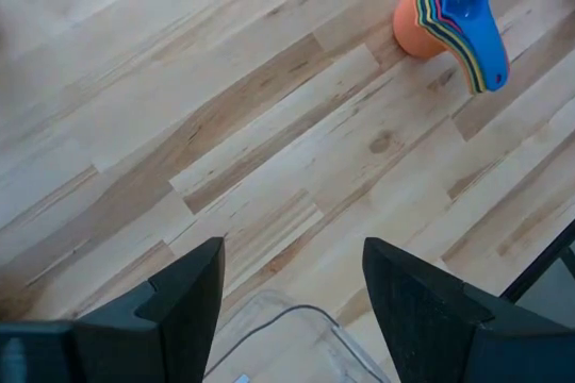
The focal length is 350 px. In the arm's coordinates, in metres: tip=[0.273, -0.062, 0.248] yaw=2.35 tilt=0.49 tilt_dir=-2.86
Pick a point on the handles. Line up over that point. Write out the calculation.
Handles: pixel (478, 53)
Where the gripper would land: (218, 231)
Gap right in the image ≈ 0.264 m
Gap up in the image ≈ 0.185 m
Image right, in the arm's axes = (cos(yaw), sin(yaw)) = (cos(2.35), sin(2.35)) = (-0.703, 0.711)
Image up, in the arm's axes = (-sin(yaw), cos(yaw)) = (-0.711, -0.703)
Move = gap right × image right + gap up × image up = 0.264 × (-0.703, 0.711) + 0.185 × (-0.711, -0.703) = (-0.317, 0.058) m
Target = tip + move = (0.273, -0.062) + (-0.317, 0.058) = (-0.044, -0.004) m
Length of the move = √((-0.317)² + 0.058²) = 0.322 m
Already lined up (within 0.02 m)? 0.322 ≥ 0.02, so no
